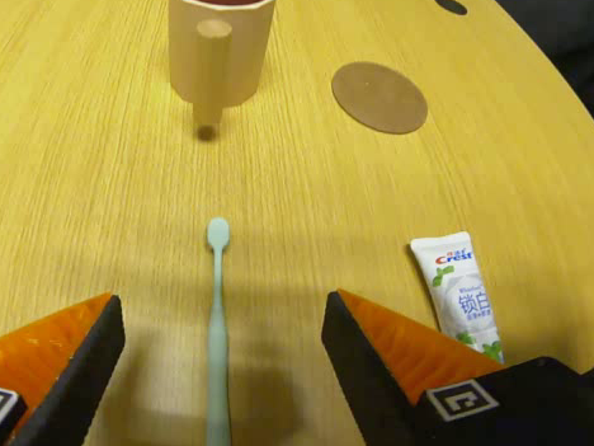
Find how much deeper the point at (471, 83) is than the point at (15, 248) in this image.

17.8 centimeters

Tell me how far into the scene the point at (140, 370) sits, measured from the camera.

18.9 centimeters

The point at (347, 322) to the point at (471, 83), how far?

34.8 centimeters

